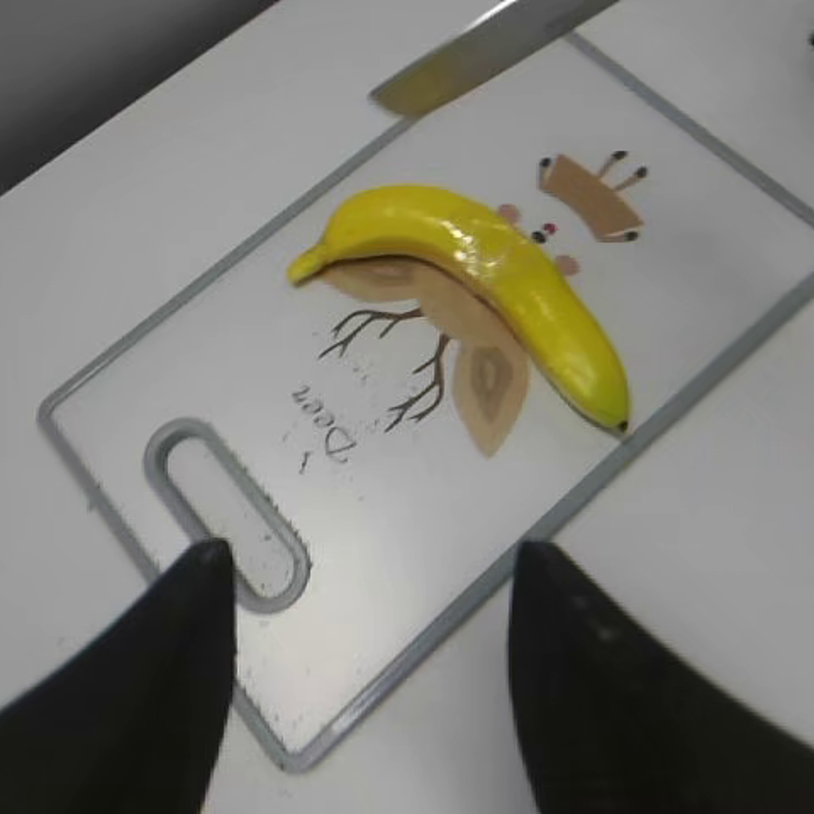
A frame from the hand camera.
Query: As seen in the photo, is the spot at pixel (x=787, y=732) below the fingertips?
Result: yes
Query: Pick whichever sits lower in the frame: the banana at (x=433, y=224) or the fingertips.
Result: the fingertips
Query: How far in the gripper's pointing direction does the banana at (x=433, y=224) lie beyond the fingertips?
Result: about 29.9 centimeters
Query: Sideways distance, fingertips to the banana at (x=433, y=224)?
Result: 3.3 centimeters to the right
